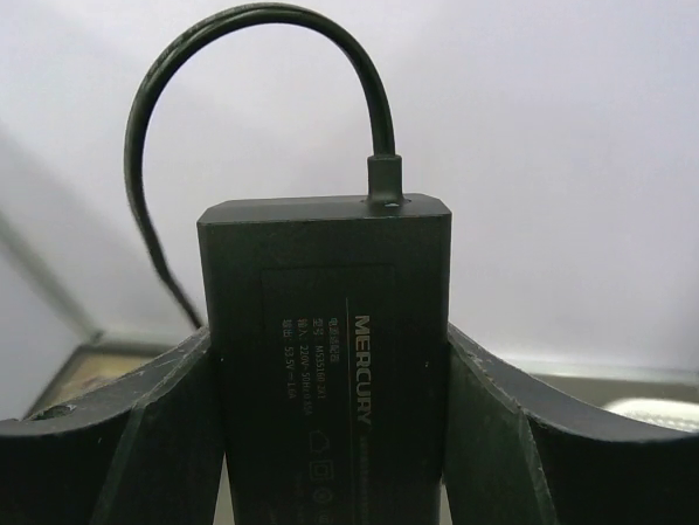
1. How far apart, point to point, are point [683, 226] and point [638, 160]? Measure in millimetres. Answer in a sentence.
The actual distance between point [683, 226] and point [638, 160] is close to 113 millimeters.
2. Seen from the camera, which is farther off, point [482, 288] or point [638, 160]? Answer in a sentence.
Between point [482, 288] and point [638, 160], the one lying at greater depth is point [482, 288].
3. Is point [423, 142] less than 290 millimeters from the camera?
no
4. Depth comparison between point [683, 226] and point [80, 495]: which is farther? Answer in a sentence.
Out of point [683, 226] and point [80, 495], the one further from the camera is point [683, 226].
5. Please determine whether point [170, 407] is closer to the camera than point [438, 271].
yes
